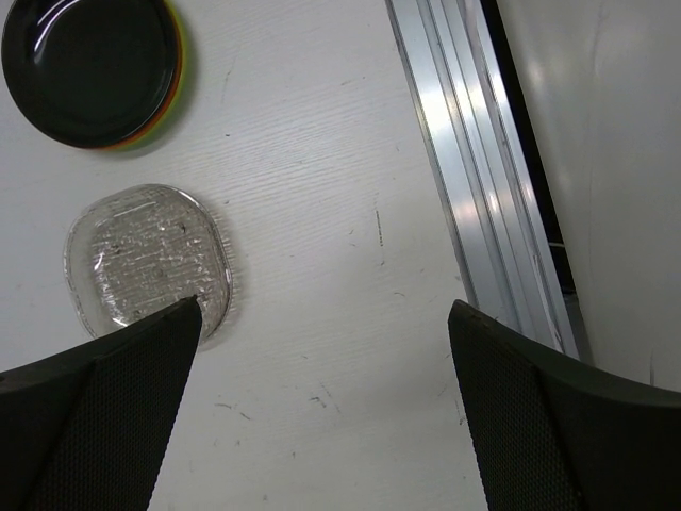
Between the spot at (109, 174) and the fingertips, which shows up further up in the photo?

The spot at (109, 174).

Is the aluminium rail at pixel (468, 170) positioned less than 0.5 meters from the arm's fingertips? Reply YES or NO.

YES.

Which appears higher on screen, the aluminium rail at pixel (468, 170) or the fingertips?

The aluminium rail at pixel (468, 170).

